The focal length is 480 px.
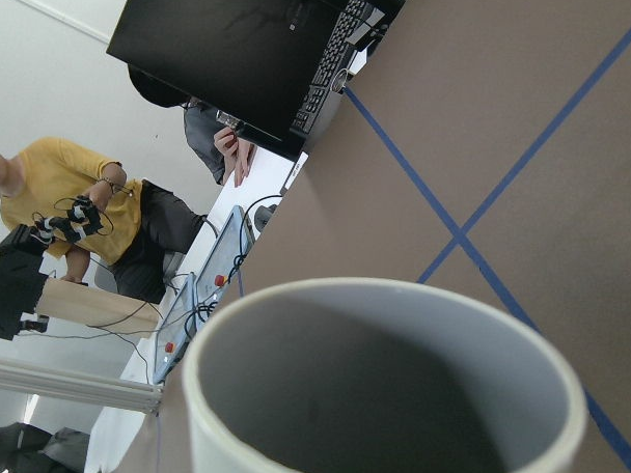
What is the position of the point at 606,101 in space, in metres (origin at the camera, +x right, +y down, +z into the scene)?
(0.228, -0.106, 0.374)

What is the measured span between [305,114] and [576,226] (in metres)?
0.759

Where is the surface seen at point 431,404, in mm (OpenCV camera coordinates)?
(34, 50, 143)

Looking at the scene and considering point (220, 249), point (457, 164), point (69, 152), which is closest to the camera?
point (457, 164)

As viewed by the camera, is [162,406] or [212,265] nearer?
[162,406]

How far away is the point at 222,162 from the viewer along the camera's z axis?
1.640m

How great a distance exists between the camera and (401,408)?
0.486ft

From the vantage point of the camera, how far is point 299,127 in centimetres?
104.2

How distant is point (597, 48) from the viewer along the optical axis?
398 millimetres

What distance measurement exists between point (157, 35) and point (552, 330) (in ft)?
2.203

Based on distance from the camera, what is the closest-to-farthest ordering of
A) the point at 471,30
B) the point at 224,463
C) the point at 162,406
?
the point at 224,463 → the point at 471,30 → the point at 162,406

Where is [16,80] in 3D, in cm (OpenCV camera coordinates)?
(-149.5, -78.0, 238.2)

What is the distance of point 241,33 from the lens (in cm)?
77.7

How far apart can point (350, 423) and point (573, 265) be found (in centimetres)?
27.1

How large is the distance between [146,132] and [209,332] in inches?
109.74

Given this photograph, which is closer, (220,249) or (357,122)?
(357,122)

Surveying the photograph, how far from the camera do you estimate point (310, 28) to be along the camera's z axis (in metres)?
0.828

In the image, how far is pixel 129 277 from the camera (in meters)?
2.065

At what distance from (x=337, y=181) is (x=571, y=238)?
0.391 metres

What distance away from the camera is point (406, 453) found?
5.91 inches

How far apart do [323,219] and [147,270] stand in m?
1.566

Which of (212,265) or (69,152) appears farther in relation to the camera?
(69,152)

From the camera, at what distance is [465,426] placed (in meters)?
0.138
